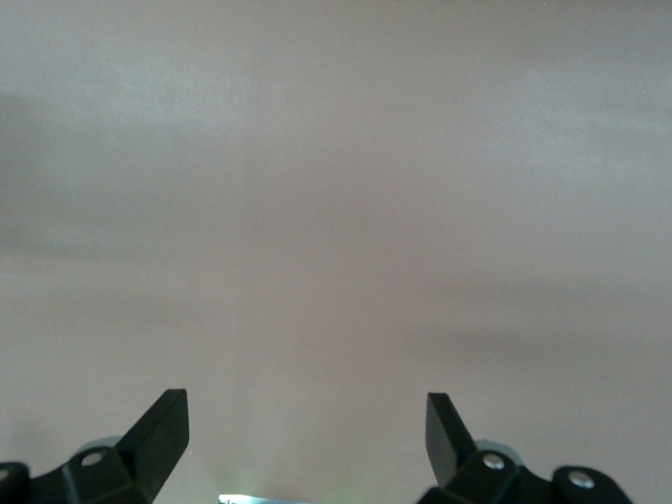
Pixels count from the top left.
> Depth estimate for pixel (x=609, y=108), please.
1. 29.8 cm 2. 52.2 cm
2. 52.2 cm
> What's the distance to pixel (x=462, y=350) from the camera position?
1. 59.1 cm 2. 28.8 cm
1. 59.1 cm
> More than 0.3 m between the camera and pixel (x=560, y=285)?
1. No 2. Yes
2. Yes
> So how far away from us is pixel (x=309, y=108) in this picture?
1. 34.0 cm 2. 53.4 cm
2. 53.4 cm
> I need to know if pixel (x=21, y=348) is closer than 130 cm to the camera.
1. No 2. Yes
2. Yes
